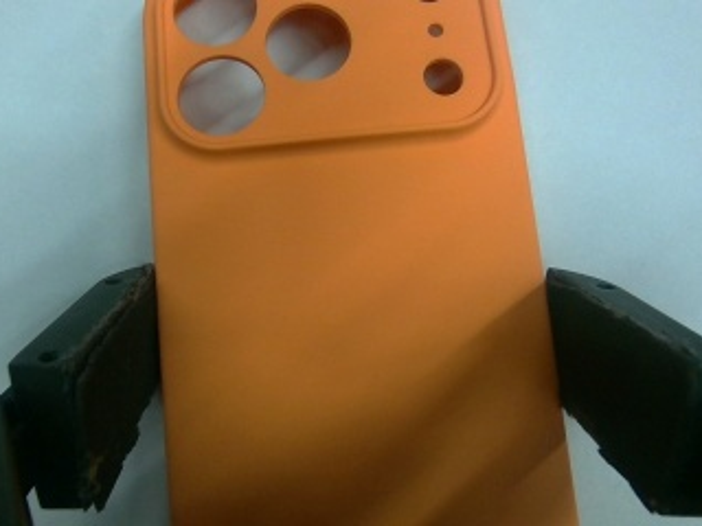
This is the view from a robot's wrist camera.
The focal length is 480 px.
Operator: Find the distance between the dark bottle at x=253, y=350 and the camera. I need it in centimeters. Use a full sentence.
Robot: I don't see a dark bottle.
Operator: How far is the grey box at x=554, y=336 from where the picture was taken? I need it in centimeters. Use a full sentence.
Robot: I can't spot any grey box.
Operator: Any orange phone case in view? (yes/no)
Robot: yes
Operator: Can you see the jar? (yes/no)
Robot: no
